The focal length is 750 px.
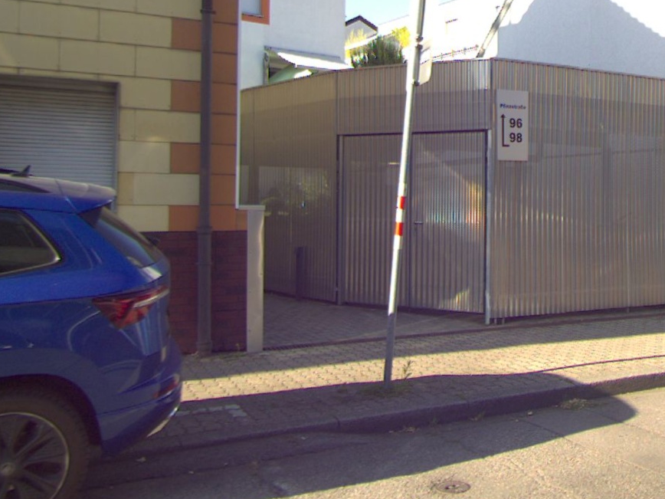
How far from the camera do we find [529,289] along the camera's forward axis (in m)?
8.86

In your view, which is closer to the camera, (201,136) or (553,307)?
(201,136)

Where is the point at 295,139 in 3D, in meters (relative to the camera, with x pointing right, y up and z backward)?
(-0.47, 1.45, -10.40)

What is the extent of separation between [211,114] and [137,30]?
935mm

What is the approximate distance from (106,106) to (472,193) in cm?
402

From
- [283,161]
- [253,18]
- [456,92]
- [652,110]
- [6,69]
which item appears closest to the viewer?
[6,69]

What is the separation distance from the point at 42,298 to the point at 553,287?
21.3 feet

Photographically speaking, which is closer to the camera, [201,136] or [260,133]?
[201,136]

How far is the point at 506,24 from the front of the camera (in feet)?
54.2

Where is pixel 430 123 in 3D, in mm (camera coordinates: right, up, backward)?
(1186, 1442, -8909)

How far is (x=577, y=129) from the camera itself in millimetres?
8947

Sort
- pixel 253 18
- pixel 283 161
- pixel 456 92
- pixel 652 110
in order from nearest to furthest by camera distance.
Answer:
1. pixel 456 92
2. pixel 652 110
3. pixel 283 161
4. pixel 253 18

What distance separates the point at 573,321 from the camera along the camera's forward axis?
9147 mm

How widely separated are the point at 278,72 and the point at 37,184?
21.9m

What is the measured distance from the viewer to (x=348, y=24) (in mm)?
70845

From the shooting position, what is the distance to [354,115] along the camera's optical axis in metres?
9.55

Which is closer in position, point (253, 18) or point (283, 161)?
point (283, 161)

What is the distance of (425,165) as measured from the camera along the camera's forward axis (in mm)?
8983

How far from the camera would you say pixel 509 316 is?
8.77m

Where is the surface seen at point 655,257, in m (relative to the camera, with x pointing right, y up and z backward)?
(4.29, -0.13, -9.58)

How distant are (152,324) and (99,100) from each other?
335 cm

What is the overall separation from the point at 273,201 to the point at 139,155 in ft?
13.8

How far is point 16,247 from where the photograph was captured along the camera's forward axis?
3.85 metres
